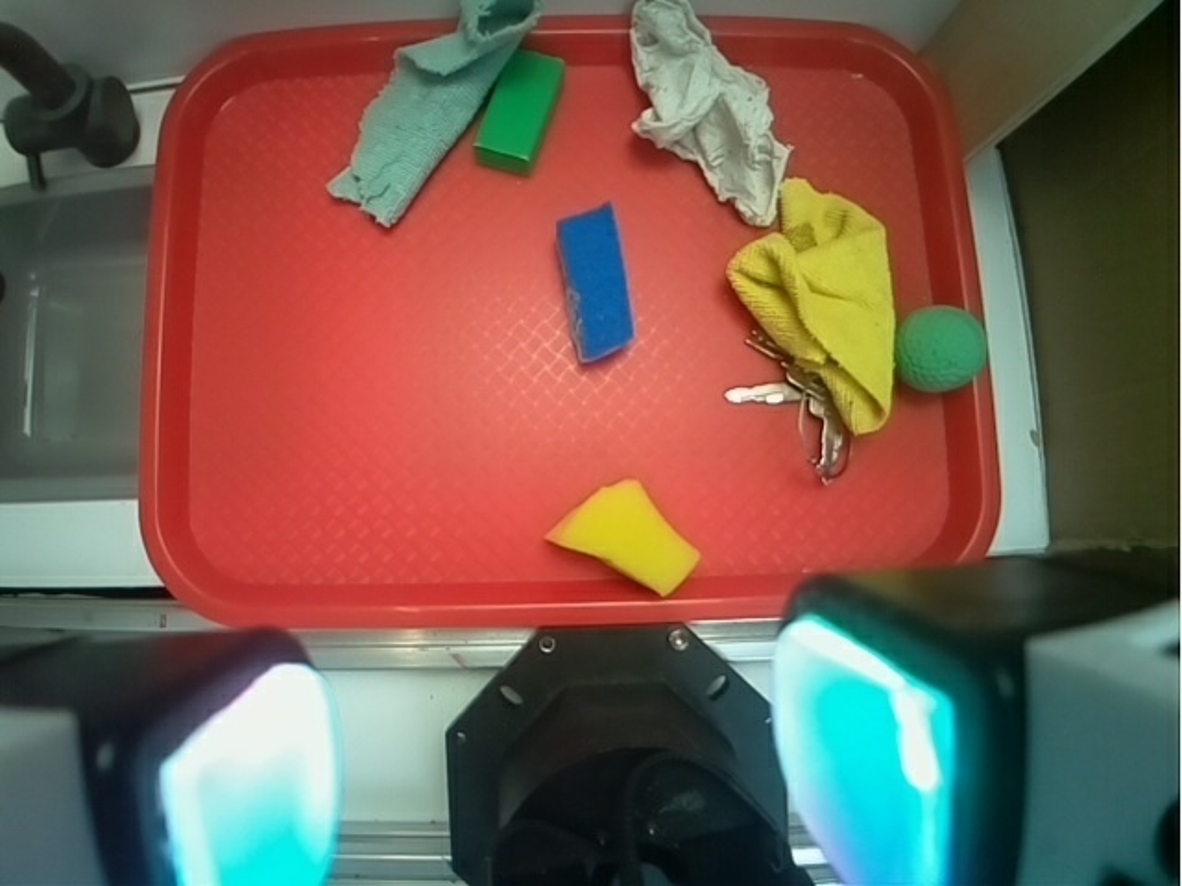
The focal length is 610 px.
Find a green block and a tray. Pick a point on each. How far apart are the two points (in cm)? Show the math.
Green block: pixel (519, 111), depth ~ 29.3 cm
Tray: pixel (372, 462), depth ~ 28.5 cm
Offset in the image plane ~ 18.5 cm
Depth offset = 29.3 - 28.5 = 0.8 cm
Straight-line distance = sqrt(offset in the image plane**2 + depth offset**2) = sqrt(18.5**2 + 0.8**2) = 18.5 cm
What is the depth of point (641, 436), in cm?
29.0
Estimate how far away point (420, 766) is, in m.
0.274
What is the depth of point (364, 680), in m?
0.276
